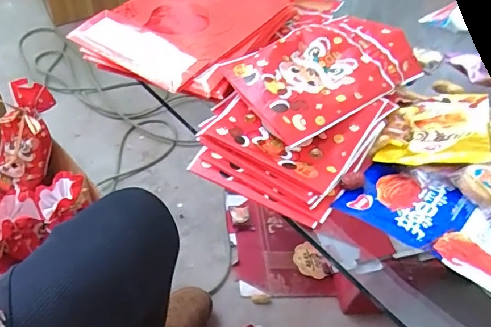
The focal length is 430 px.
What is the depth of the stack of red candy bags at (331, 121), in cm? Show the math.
Edge pixels: (367, 20), (249, 198)
Actual size ≈ 24.9 cm
Apparent size = √((367 − 249)² + (198 − 20)²) = 214 px
Depth = focal length × actual size ÷ apparent size = 430 × 24.9 ÷ 214 = 50.0 cm
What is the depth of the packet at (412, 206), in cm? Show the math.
Edge pixels: (364, 175), (463, 226)
Actual size ≈ 10.9 cm
Apparent size = √((463 − 364)² + (226 − 175)²) = 111 px
Depth = focal length × actual size ÷ apparent size = 430 × 10.9 ÷ 111 = 42.2 cm
